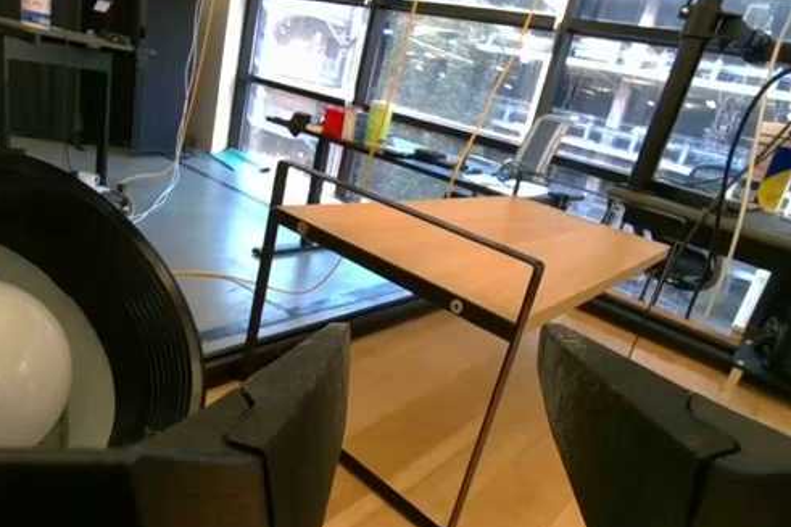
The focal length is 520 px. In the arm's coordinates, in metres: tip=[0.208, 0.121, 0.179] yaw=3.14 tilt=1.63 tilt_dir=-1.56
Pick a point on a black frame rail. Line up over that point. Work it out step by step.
Black frame rail: at (503, 327)
Going straight down, the gripper lands: below the picture
Offset right in the picture ≈ 0.064 m
Offset up in the picture ≈ 0.141 m
Picture right, in the arm's axes = (cos(yaw), sin(yaw)) = (cos(3.14), sin(3.14)) = (-1.000, 0.002)
Picture up, in the arm's axes = (-sin(yaw), cos(yaw)) = (-0.002, -1.000)
Move = offset right × picture right + offset up × picture up = 0.064 × (-1.000, 0.002) + 0.141 × (-0.002, -1.000) = (-0.064, -0.141) m
Target = tip + move = (0.208, 0.121) + (-0.064, -0.141) = (0.144, -0.020) m
Length of the move = √((-0.064)² + (-0.141)²) = 0.155 m
Lined up before the move (within 0.02 m)? 0.155 ≥ 0.02, so no
